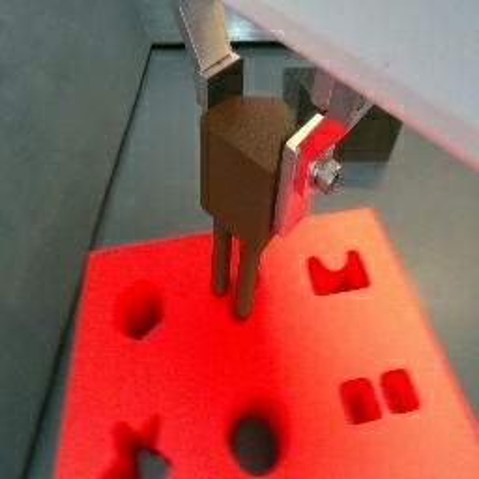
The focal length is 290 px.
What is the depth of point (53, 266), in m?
0.250
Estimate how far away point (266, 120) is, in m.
0.128
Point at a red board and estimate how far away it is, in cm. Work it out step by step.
Position in the image: (350, 377)
Opposite edges: (75, 344), (436, 344)
Apparent size = 436 - 75 = 361 px
Actual size: about 23.3 cm
Depth = focal length * actual size / apparent size = 290 * 23.3 / 361 = 18.7 cm
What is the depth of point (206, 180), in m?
0.142
